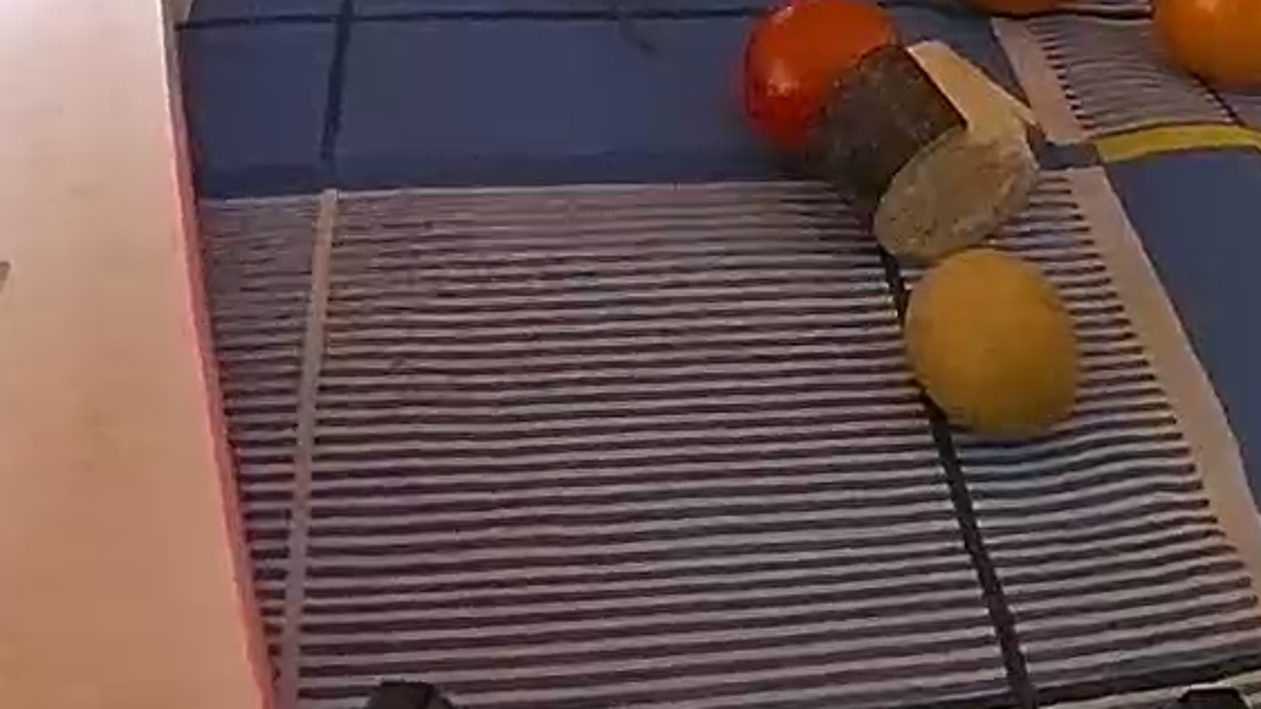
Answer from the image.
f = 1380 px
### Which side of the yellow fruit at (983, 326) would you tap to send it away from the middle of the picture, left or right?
left

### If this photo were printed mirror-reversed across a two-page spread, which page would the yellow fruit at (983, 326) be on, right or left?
left

